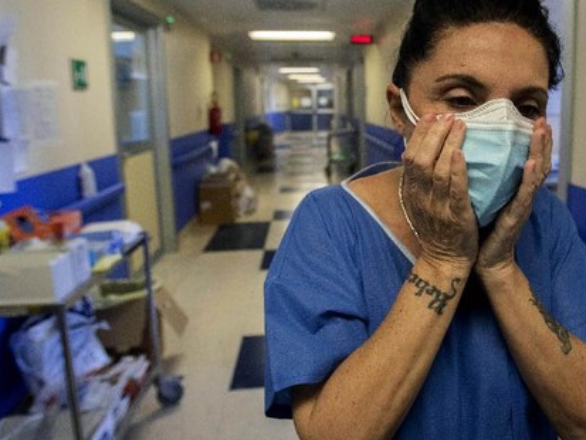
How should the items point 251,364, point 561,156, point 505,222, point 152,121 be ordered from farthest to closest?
1. point 152,121
2. point 251,364
3. point 561,156
4. point 505,222

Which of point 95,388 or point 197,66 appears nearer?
point 95,388

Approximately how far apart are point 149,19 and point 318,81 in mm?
17338

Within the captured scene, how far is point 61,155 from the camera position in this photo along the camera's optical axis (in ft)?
10.6

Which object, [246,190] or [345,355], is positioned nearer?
[345,355]

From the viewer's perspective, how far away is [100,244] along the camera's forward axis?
7.63ft

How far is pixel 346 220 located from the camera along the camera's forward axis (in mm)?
830

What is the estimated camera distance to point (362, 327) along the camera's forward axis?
0.78 metres

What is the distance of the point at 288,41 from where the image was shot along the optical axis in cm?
863

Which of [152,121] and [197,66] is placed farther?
[197,66]

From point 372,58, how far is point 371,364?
7.53m

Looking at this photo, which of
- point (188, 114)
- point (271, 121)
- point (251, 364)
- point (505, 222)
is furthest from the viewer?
point (271, 121)

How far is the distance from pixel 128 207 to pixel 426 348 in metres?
4.07

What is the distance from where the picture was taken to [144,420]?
266 cm

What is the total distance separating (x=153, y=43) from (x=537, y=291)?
5004 mm

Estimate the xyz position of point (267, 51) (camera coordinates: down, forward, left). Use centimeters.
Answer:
(-298, 1020, 42)

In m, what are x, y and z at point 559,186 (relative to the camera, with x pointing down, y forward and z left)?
(-0.14, 2.26, -1.12)

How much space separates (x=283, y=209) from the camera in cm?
731

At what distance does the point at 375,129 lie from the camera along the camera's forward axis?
24.5 ft

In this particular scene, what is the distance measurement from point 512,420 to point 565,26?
189cm

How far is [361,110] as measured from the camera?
919 centimetres

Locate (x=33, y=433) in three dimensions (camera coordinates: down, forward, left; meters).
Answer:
(0.77, 2.22, 0.93)

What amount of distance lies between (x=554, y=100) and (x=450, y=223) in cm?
325
